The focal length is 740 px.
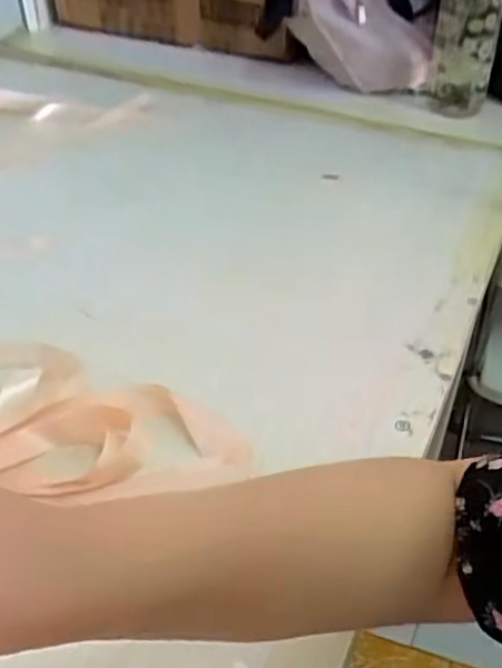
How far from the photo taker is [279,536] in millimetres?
261

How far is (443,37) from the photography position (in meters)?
0.914

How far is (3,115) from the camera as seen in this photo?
907mm

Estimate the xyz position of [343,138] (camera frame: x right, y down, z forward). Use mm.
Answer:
(104, -210, 840)

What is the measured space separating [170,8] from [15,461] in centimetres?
80.0

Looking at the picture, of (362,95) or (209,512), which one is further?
(362,95)

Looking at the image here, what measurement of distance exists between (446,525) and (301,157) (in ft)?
1.817

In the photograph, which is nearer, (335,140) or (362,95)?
(335,140)

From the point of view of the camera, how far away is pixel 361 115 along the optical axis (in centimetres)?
90.8

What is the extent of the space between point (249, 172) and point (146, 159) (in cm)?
11.6

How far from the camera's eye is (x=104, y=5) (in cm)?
113.6

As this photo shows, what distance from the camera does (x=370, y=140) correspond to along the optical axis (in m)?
0.836

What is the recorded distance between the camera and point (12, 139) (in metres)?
0.884

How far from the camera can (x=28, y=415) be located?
1.560 ft

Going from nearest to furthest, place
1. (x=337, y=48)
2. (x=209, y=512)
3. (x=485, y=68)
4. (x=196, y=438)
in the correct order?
(x=209, y=512) < (x=196, y=438) < (x=485, y=68) < (x=337, y=48)

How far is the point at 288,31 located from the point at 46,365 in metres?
0.632

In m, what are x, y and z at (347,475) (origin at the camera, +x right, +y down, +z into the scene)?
(0.039, 0.057, 0.289)

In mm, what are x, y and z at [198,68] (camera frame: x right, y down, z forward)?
(-63, -337, 1030)

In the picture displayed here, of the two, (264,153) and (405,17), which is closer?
(264,153)

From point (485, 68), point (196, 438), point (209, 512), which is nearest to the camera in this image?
point (209, 512)

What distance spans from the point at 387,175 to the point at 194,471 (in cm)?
46.3

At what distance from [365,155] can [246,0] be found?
0.333 meters

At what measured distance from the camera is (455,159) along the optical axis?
0.828m
